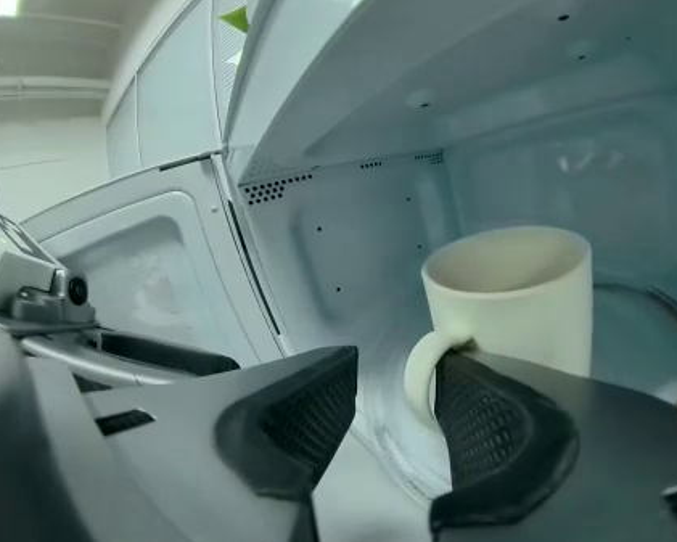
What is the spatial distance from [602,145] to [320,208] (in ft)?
0.929

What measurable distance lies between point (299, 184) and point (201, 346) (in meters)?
0.161

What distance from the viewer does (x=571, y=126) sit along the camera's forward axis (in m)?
0.137

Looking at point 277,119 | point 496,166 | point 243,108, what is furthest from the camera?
point 496,166

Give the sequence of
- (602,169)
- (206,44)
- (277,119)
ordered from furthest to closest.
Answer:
1. (206,44)
2. (602,169)
3. (277,119)

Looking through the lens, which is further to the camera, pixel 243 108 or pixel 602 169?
pixel 602 169

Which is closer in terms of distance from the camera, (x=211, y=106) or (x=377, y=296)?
(x=377, y=296)

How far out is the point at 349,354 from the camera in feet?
0.337

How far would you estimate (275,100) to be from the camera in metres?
0.066

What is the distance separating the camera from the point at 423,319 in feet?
0.807

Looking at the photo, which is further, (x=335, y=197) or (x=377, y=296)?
(x=377, y=296)

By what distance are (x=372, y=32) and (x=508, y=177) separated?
10.80 inches

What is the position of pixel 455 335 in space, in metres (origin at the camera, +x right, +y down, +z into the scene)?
(0.049, 0.030, 0.097)

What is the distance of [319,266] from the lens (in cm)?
24.4

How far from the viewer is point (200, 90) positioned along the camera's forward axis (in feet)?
3.344

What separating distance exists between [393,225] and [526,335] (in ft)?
0.708

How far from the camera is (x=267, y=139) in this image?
0.307ft

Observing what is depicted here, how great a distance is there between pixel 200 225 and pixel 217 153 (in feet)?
0.186

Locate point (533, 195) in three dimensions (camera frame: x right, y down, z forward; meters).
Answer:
(0.214, -0.079, 0.204)

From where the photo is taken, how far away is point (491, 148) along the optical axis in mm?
224

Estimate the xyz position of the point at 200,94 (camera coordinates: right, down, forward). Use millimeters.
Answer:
(-770, -854, 1024)

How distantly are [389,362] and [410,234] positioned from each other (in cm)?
16.1

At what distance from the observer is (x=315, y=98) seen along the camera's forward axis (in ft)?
0.208
